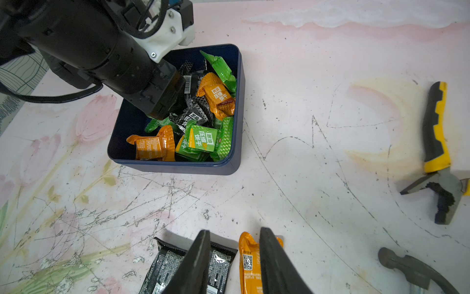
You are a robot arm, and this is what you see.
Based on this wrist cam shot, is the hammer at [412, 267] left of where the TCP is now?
nope
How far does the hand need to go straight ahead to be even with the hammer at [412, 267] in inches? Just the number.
1.4
